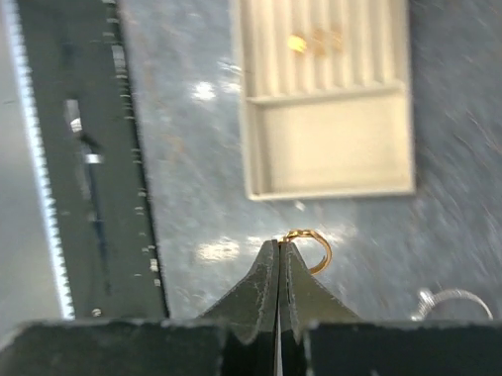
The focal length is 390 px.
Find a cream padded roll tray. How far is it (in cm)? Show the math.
Pixel: (321, 27)
Opposite edges: (241, 81), (409, 74)
Size in the image = √((409 - 241)² + (81 - 74)²) = 168 px
True size ≈ 13.4 cm
Distance = focal length · true size / size in the image = 390 · 13.4 / 168 = 31.1 cm
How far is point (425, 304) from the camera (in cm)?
32.0
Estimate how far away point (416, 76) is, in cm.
30.9
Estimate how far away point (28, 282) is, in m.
0.434
